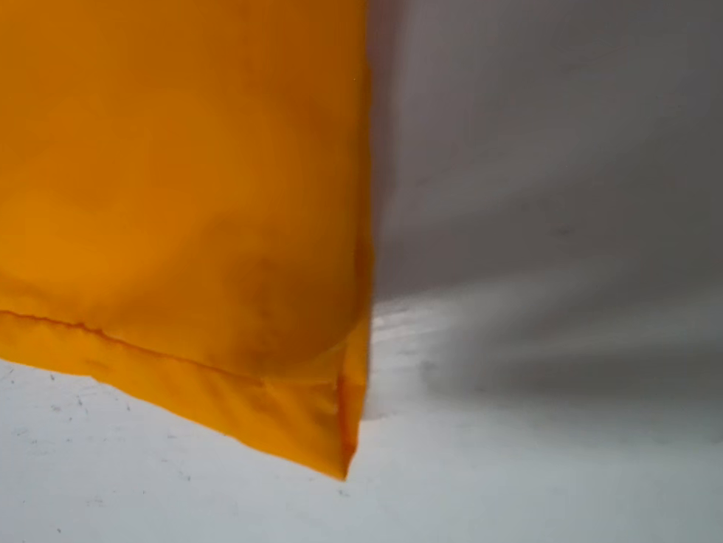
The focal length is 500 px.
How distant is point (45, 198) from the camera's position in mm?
110

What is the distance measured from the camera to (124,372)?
13.3 centimetres

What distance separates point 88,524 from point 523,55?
0.221 meters

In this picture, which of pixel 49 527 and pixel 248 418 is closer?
pixel 248 418

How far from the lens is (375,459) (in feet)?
0.441

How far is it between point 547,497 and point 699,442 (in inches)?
1.26

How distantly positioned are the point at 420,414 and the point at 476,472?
1.9cm

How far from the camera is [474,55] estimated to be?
92 mm

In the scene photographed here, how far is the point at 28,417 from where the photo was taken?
0.569 feet

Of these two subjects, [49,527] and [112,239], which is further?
[49,527]

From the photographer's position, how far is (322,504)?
0.482 feet

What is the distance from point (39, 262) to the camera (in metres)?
0.120

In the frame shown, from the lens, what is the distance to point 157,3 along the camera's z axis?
0.293 feet

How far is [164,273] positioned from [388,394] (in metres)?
0.061

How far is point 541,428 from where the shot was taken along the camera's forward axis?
0.389ft

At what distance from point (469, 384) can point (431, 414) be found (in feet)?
0.041

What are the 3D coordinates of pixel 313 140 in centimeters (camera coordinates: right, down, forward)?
(-1.0, -2.4, 9.9)

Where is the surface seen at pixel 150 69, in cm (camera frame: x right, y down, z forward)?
(-4.2, -3.8, 9.4)

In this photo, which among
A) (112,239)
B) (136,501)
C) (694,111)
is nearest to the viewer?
(694,111)

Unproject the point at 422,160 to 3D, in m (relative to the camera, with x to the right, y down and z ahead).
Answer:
(0.011, -0.020, 0.101)

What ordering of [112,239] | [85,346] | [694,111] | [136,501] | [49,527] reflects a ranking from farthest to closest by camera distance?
1. [49,527]
2. [136,501]
3. [85,346]
4. [112,239]
5. [694,111]

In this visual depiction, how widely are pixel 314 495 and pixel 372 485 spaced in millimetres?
20

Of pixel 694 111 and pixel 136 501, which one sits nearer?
pixel 694 111
